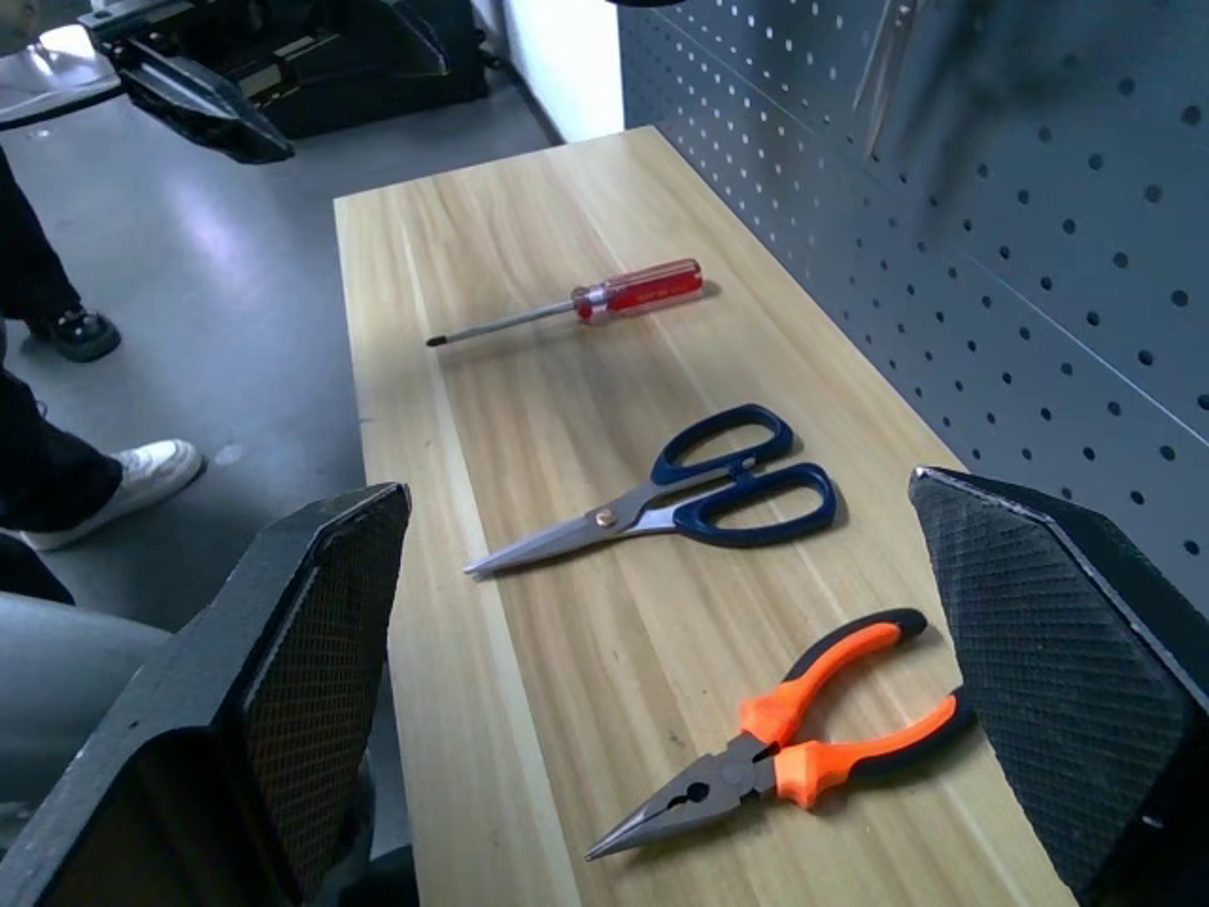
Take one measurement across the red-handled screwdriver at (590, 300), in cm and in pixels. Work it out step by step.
Actual size ≈ 18.5 cm
Edges: (427, 343), (701, 272)
Size in pixels = √((701 - 427)² + (343 - 272)²) = 283 px
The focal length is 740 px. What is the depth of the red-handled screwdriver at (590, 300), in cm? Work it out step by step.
Distance = focal length · actual size / size in pixels = 740 · 18.5 / 283 = 48.4 cm
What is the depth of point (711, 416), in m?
0.402
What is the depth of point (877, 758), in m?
0.268
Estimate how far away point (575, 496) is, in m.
0.382
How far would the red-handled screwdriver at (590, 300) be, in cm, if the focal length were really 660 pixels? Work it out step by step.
Distance = focal length · actual size / size in pixels = 660 · 18.5 / 283 = 43.1 cm
